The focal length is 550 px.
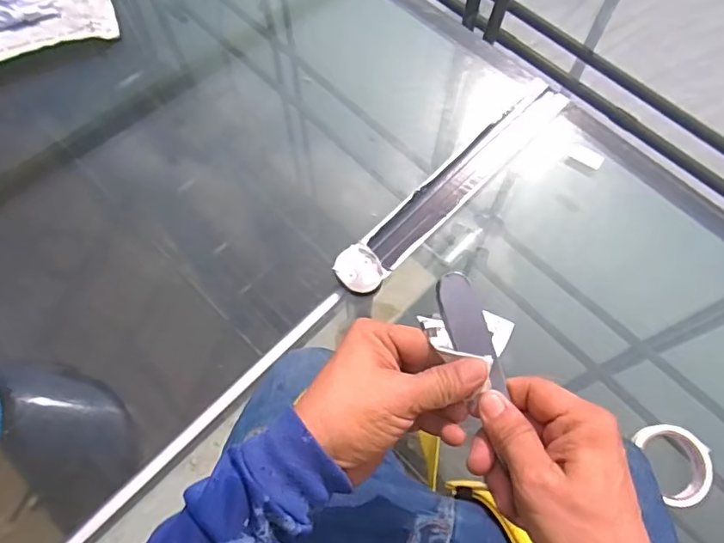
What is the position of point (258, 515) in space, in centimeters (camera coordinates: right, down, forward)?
(-5.5, 12.9, 29.0)

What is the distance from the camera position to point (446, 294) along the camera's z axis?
355 millimetres

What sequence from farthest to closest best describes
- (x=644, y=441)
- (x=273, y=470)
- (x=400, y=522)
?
(x=644, y=441) → (x=400, y=522) → (x=273, y=470)

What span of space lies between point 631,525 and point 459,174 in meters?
0.643

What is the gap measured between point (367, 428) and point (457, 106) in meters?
2.427

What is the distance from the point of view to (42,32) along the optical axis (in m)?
1.019

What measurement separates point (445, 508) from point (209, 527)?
279mm

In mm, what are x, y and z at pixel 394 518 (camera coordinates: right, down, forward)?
(29, 219, 486)

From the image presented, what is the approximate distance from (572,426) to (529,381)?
0.121 feet

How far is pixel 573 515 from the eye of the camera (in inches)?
11.09

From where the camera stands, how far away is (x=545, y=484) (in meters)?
0.291

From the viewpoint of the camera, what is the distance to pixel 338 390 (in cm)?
31.4

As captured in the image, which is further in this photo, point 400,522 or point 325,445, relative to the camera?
point 400,522

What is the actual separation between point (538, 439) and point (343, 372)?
0.119 meters

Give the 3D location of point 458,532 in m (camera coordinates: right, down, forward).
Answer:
(0.085, 0.228, 0.480)

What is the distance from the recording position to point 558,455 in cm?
30.7

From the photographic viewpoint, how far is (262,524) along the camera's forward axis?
29.3cm

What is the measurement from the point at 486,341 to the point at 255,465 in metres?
0.158

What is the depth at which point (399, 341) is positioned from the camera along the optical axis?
34.5 cm

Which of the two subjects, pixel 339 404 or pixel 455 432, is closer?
pixel 339 404

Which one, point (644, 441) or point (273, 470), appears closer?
point (273, 470)

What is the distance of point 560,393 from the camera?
321 millimetres

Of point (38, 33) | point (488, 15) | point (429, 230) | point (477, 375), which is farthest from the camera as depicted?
point (488, 15)
